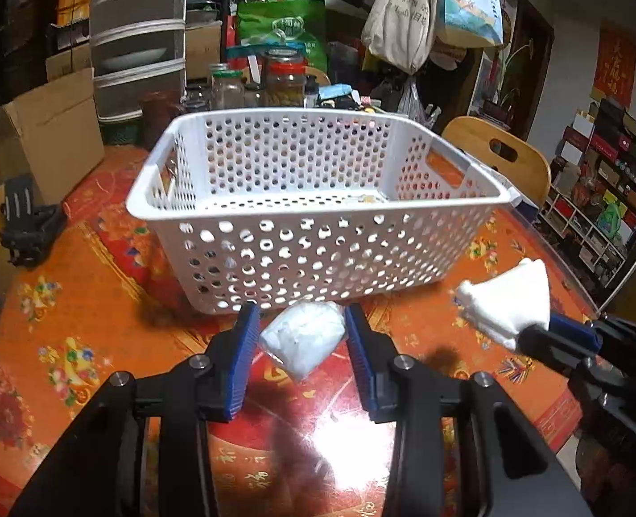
Along the viewing direction, how far away is pixel column 405, row 222 (cm)?
Answer: 17.9 centimeters
The folded white cloth at column 509, row 302 — depth (cm)?
Answer: 12.8 centimeters
Let me check the distance from the worktop at column 85, row 304 to the folded white cloth at column 509, row 302. [cm]
Answer: 35.5 centimeters
Which is nearest the camera out of the white perforated basket at column 317, row 242 and the worktop at column 85, row 304?
Answer: the white perforated basket
Estimate the distance from the camera to pixel column 223, row 376. [cm]
Answer: 7.7 centimeters
Pixel column 225, row 271 to the white perforated basket at column 317, row 242, how far (cm)?
Answer: 6.4 centimeters
